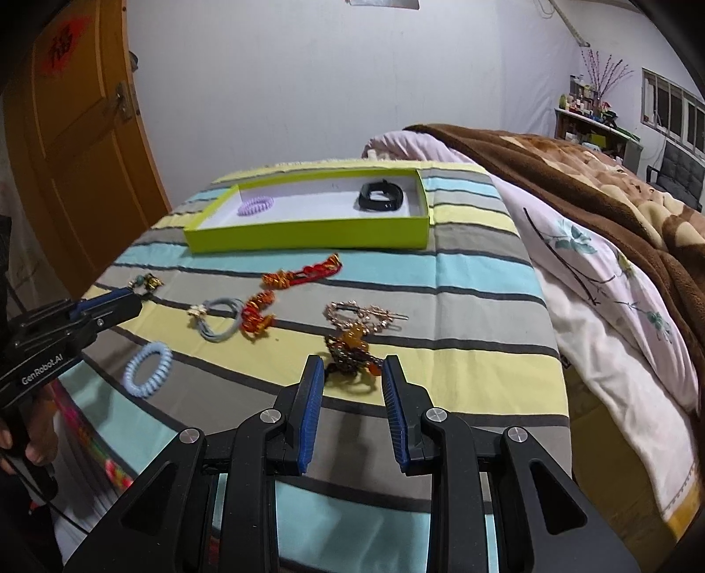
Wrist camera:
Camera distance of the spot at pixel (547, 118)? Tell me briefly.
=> Somewhere near 1384 millimetres.
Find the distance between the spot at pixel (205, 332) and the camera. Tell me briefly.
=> Estimated at 198 millimetres.
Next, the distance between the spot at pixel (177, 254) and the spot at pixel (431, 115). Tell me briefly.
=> Around 1549 millimetres.
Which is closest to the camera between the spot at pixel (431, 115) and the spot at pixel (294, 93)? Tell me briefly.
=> Closer: the spot at pixel (294, 93)
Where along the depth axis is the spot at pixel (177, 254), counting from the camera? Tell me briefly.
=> Depth: 307 millimetres.
